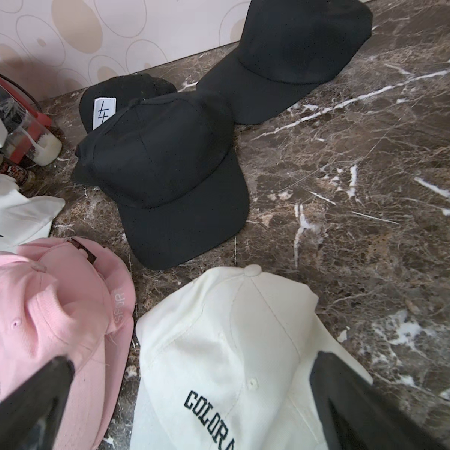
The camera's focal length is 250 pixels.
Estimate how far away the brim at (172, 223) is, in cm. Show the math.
Actual span ≈ 16.9 cm
Edge pixels: (129, 244), (247, 187)
Span in the image = √((247 − 129)² + (244 − 187)²) = 131 px
Distance from the camera = focal length × actual span ÷ span in the image = 250 × 16.9 ÷ 131 = 32.3 cm
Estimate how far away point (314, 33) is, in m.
0.31
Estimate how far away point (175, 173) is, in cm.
30.2
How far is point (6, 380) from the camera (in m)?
0.20
